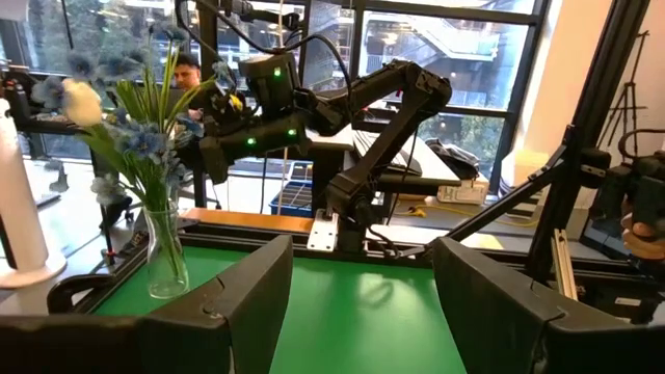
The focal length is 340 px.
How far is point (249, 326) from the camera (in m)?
0.065
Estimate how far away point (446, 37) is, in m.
3.060
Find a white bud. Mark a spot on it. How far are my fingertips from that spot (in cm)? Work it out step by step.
Where the fingertips would meet: at (366, 249), depth ≈ 11.0 cm
White bud: at (79, 101), depth ≈ 34.0 cm
Ahead = object depth - fingertip depth = 34.0 - 11.0 = 23.0 cm
Right of the fingertips ≈ -27.1 cm
Down from the fingertips ≈ -11.0 cm
Distance = √(ahead² + right² + down²) = √(23.0² + (-27.1)² + (-11.0)²) = 37.2 cm
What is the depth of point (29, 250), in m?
1.801
